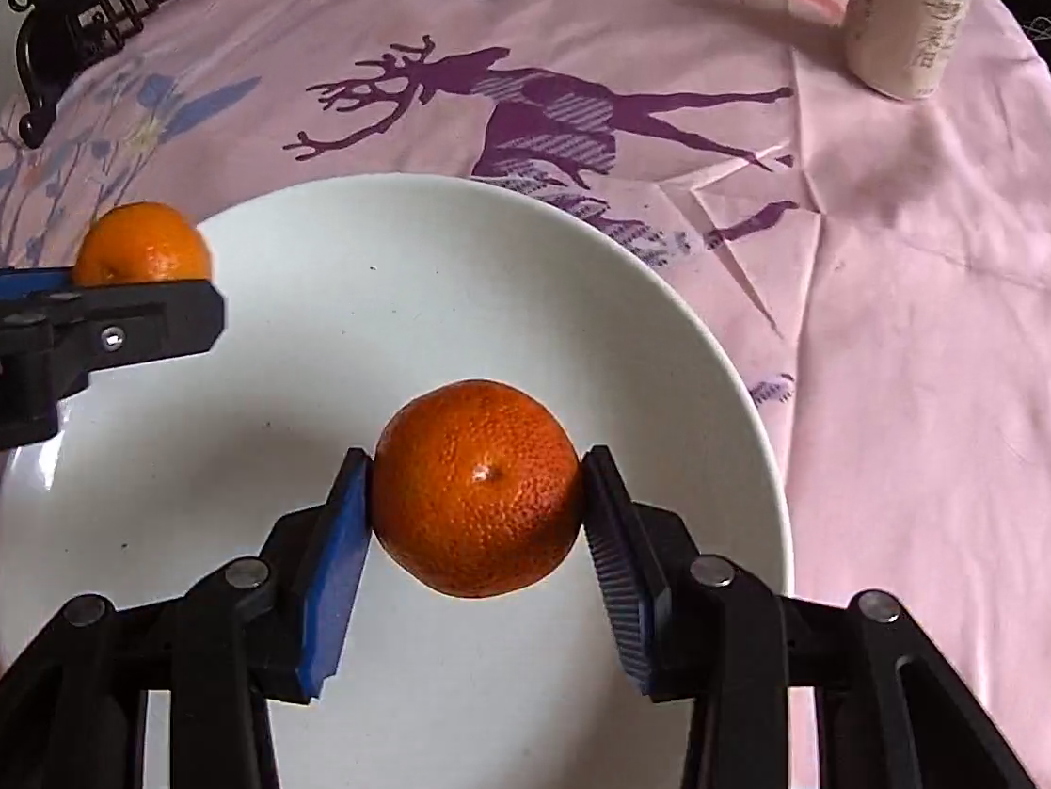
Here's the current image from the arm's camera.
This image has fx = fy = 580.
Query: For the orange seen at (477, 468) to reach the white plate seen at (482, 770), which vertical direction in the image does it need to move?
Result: down
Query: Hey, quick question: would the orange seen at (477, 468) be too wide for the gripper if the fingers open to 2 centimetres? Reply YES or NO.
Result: YES
